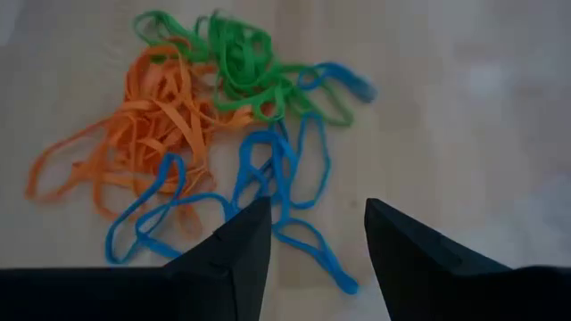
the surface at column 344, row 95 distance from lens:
251 mm.
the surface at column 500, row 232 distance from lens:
226 mm.
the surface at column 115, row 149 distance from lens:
200 mm.
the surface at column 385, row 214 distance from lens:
87 mm.
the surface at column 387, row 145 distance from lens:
240 mm.
